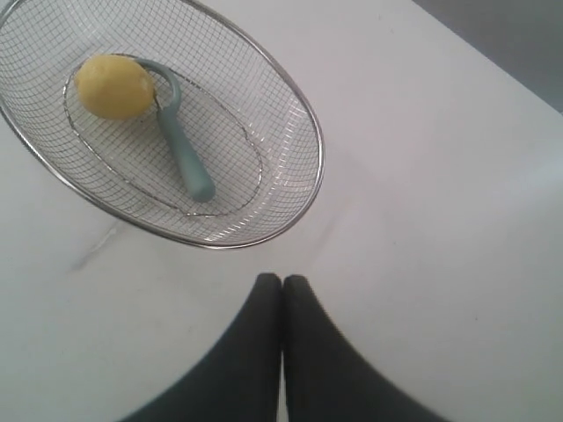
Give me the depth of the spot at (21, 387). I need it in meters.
The spot at (21, 387) sits about 0.329m away.
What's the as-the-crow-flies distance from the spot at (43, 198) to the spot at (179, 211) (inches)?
Estimated: 4.5in.
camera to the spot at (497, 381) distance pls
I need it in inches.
I'd estimate 17.2in.
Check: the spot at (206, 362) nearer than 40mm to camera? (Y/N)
N
